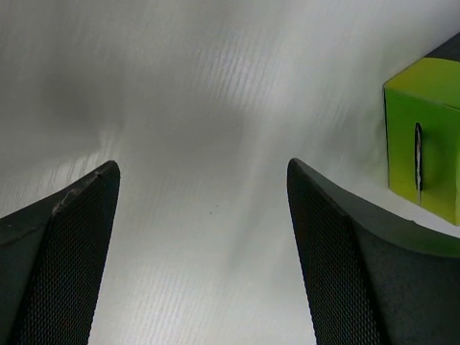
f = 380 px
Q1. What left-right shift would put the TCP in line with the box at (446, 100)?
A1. 141 millimeters right.

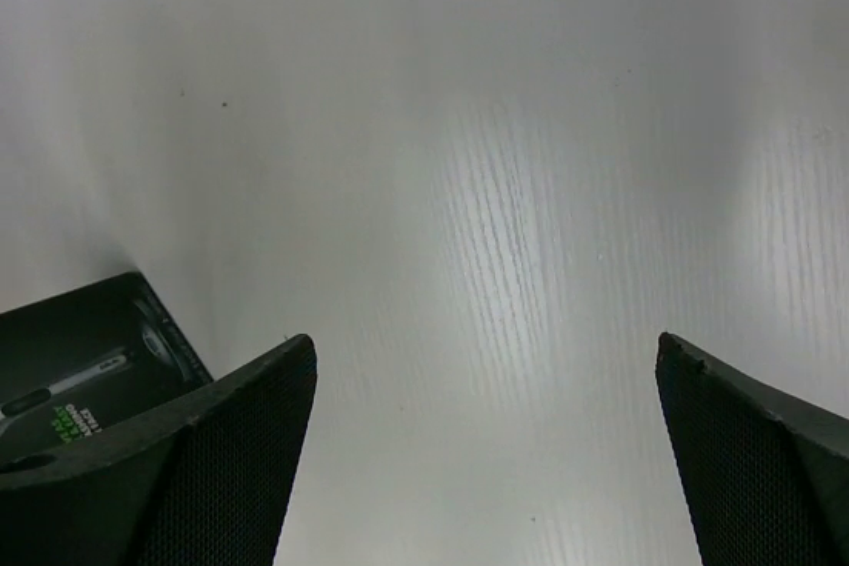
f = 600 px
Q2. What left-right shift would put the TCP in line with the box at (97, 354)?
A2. 220 millimeters left.

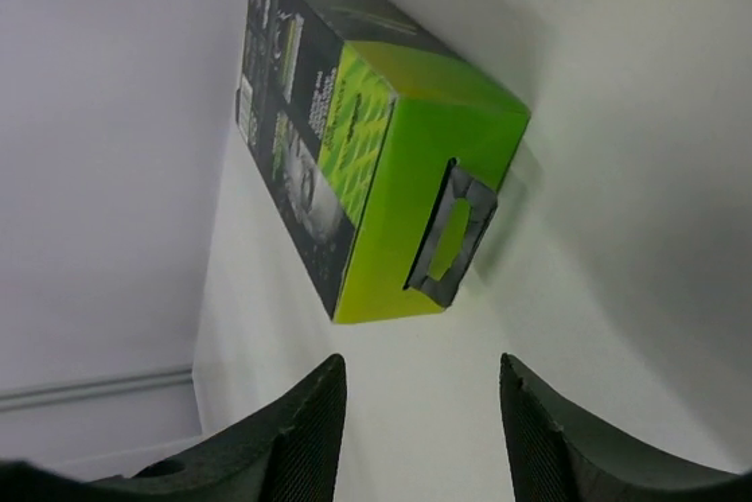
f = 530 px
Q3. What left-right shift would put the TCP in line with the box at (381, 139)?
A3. 12 millimeters left.

